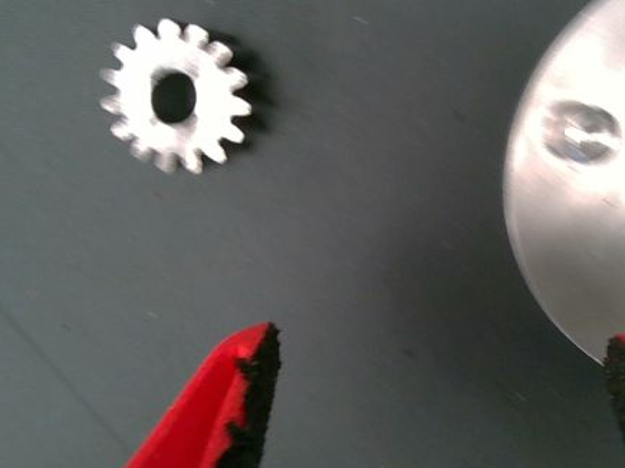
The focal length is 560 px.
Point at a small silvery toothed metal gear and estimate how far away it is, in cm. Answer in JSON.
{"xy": [174, 102], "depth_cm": 16.4}
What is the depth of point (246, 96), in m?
0.174
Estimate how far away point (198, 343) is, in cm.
19.1
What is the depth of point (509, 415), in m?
0.188
